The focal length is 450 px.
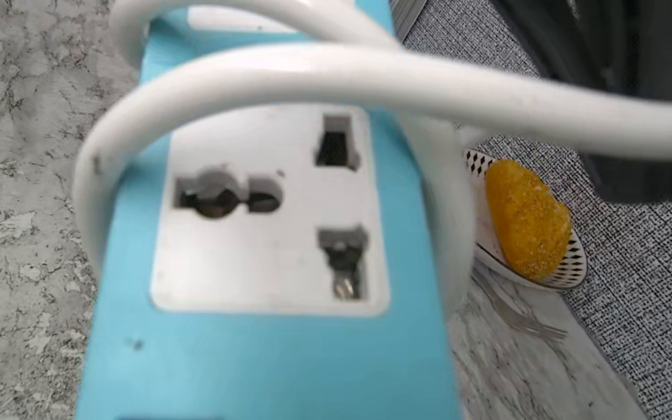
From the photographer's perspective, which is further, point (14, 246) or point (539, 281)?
point (539, 281)

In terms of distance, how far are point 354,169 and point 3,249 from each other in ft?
1.155

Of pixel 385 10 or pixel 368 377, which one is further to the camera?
pixel 385 10

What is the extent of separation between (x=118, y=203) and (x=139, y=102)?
0.015 meters

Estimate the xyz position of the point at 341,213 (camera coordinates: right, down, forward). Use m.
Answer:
(0.000, 0.000, 0.068)

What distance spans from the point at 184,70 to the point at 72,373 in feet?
0.998

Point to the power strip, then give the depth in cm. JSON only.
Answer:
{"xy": [264, 367], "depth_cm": 5.8}

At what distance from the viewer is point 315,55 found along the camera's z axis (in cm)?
5.8

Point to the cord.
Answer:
[330,70]

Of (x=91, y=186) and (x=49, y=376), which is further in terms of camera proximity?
(x=49, y=376)

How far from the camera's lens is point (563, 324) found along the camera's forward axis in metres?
0.590

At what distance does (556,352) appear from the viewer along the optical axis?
55.4cm

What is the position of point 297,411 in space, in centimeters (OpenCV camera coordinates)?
(-0.5, 2.2, 5.7)

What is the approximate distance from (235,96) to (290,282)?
25 mm

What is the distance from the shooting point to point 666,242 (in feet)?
1.799

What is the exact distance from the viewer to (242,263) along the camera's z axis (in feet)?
0.205

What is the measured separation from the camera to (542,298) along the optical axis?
60.7cm

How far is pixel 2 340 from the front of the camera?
27.8cm

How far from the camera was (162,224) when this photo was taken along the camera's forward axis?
0.063 m
